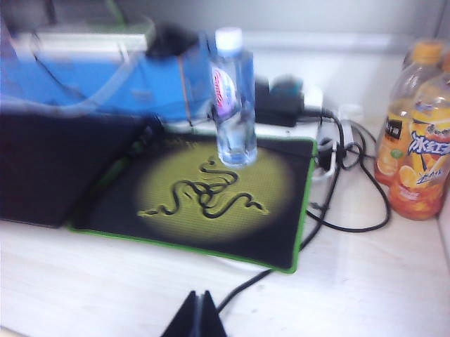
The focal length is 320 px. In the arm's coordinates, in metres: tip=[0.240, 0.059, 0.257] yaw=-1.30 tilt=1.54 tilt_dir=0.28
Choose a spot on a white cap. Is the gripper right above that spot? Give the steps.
White cap: at (228, 36)
Spot straight below the gripper: below the picture
Offset right in the picture: about 0.002 m
Offset up in the picture: about 0.336 m
Picture right, in the arm's axes = (cos(yaw), sin(yaw)) = (cos(-1.30), sin(-1.30)) = (0.267, -0.964)
Picture up, in the arm's axes = (-sin(yaw), cos(yaw)) = (0.964, 0.267)
Move = offset right * picture right + offset up * picture up = 0.002 * (0.267, -0.964) + 0.336 * (0.964, 0.267) = (0.324, 0.088) m
Target = tip + move = (0.240, 0.059) + (0.324, 0.088) = (0.564, 0.147) m
Length of the move = sqrt(0.324^2 + 0.088^2) = 0.336 m
Lined up (within 0.02 m)? 0.336 >= 0.02, so no
